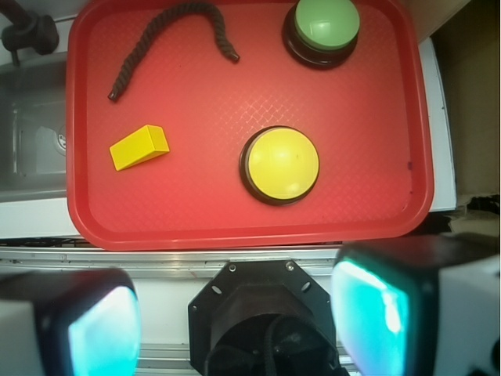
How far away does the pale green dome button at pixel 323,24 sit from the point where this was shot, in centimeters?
28 cm.
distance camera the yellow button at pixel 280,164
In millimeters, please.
273 mm.
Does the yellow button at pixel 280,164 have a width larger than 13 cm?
No.
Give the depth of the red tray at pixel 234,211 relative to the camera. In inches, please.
12 in.
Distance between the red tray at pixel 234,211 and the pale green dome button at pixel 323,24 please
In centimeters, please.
24 cm.
